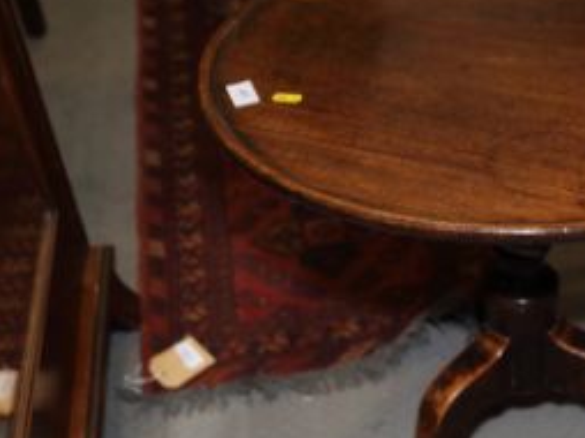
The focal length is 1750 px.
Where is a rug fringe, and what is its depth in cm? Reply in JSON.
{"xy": [300, 379], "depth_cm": 253.7}
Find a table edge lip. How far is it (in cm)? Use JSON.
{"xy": [498, 227], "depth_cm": 172.9}
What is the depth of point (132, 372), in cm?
256.3
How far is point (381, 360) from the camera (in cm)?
257.5
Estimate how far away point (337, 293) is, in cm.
270.7
